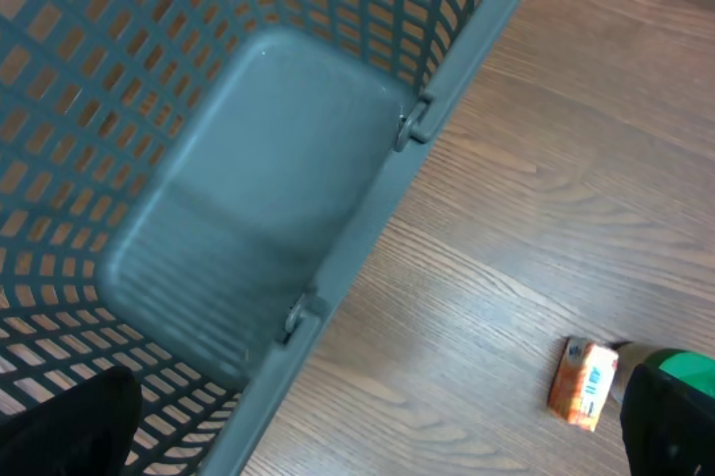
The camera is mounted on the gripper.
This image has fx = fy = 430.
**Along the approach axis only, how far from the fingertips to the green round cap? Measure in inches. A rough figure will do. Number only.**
8

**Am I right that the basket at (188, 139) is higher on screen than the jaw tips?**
yes

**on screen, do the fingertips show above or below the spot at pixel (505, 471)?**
above

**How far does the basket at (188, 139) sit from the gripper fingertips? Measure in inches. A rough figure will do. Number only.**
18

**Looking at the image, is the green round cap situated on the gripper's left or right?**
right

